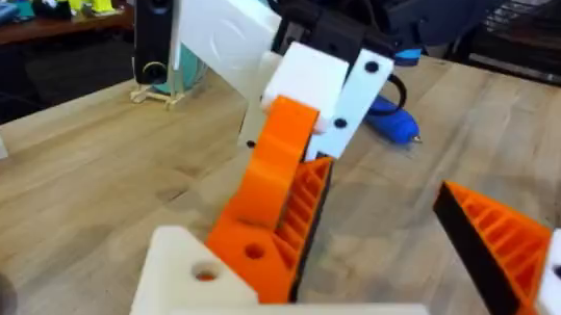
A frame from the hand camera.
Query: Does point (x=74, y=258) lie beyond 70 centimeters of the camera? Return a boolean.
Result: false
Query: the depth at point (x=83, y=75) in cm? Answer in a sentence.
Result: In this image, the depth of point (x=83, y=75) is roughly 273.4 centimeters.
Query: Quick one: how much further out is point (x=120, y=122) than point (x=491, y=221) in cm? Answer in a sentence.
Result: From the viewpoint, point (x=120, y=122) is farther than point (x=491, y=221) by approximately 42.6 centimeters.
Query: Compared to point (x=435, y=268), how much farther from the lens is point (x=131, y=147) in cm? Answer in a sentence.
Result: The additional distance from the camera to point (x=131, y=147), beyond point (x=435, y=268), is 13.8 centimeters.
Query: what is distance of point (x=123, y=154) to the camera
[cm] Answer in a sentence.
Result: The range from the camera to point (x=123, y=154) is 49.7 centimeters.
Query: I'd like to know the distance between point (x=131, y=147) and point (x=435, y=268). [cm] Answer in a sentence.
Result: From point (x=131, y=147) to point (x=435, y=268) it is 40.2 centimeters.
